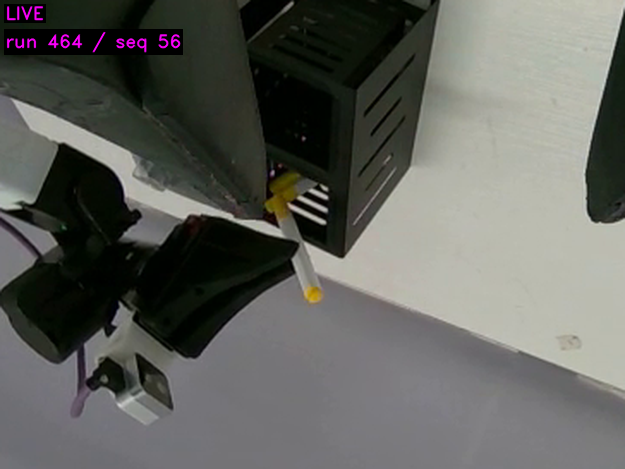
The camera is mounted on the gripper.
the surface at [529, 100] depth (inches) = 20.6
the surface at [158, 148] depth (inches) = 4.1
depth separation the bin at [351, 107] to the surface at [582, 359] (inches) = 10.0
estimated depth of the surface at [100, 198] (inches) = 19.6
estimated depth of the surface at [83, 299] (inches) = 19.2
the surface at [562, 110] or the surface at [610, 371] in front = surface at [562, 110]
